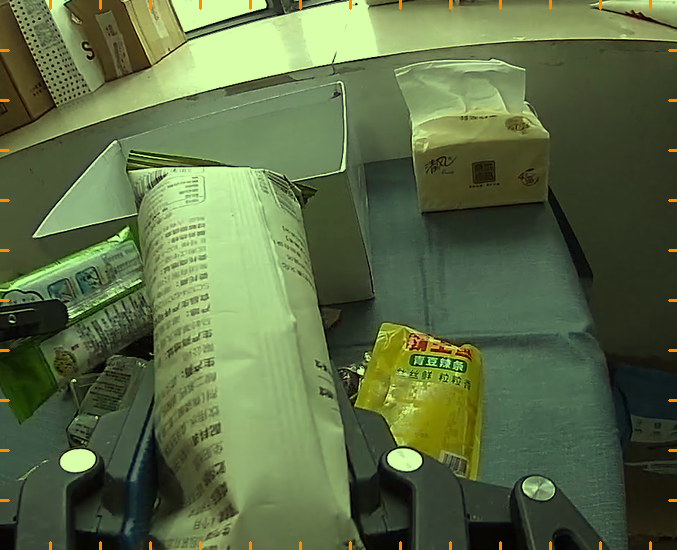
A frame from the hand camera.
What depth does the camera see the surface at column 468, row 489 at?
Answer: about 3 in
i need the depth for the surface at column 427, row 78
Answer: about 16 in
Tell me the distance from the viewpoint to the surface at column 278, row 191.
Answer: about 5 in
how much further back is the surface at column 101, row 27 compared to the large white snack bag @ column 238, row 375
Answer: about 26 in
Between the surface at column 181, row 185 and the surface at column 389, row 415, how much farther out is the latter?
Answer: about 6 in
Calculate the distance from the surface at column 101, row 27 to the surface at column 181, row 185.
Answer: about 36 in
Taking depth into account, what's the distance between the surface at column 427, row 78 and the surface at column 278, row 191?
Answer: about 14 in
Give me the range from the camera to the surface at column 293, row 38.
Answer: about 26 in
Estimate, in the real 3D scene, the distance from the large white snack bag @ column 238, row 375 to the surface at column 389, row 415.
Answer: about 8 in
